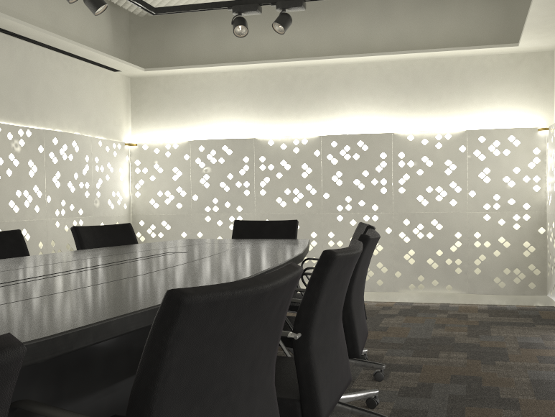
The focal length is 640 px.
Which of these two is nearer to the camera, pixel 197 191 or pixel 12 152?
pixel 12 152

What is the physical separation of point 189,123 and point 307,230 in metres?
1.49

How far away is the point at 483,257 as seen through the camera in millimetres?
5107

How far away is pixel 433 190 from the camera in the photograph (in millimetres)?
5068

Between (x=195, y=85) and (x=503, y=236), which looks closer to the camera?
(x=503, y=236)

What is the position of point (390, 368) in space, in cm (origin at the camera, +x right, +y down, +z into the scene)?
(59, 83, 325)

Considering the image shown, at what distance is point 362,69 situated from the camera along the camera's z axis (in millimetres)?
5369

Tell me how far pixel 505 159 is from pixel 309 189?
1.64 metres

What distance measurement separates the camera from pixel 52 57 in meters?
4.93

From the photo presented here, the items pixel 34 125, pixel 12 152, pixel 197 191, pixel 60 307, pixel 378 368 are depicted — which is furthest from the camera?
pixel 197 191

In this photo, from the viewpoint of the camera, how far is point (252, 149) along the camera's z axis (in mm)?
5524

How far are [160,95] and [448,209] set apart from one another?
280 cm

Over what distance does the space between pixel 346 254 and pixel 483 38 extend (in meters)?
4.02

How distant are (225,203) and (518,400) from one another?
11.2ft

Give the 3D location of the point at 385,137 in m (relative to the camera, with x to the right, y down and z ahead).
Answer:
(0.89, -0.58, 5.17)

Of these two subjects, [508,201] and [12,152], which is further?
[508,201]

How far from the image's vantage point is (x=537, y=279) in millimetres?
4847

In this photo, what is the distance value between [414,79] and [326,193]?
1.20 m

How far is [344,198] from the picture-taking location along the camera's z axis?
17.4 feet

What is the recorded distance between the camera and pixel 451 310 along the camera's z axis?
4.86 metres

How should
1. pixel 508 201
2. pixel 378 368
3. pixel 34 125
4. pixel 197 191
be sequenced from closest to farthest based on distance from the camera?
pixel 378 368 < pixel 34 125 < pixel 508 201 < pixel 197 191

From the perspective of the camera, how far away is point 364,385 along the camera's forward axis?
297 cm

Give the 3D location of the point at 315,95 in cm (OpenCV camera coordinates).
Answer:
(33, -97, 549)
